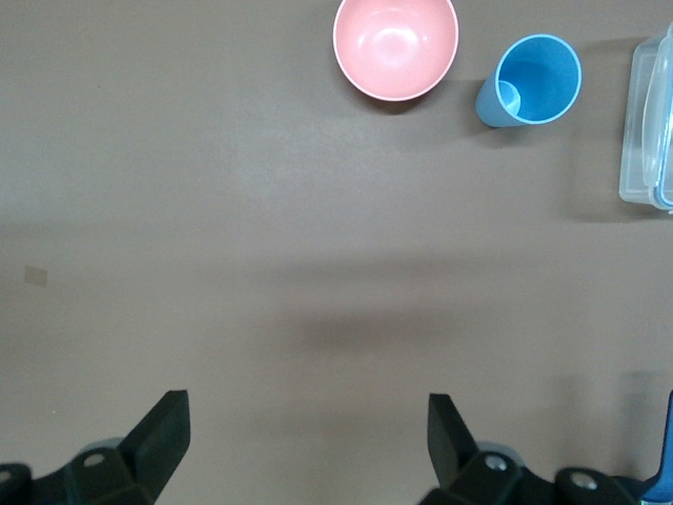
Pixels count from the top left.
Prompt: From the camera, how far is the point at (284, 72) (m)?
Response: 0.493 m

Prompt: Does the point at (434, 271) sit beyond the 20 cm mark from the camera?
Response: yes

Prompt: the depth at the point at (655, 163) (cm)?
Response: 43.7 cm

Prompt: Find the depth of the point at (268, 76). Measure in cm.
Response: 49.4 cm

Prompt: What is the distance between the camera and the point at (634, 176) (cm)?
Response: 48.4 cm

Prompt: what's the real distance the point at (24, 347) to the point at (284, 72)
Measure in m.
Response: 0.509 m

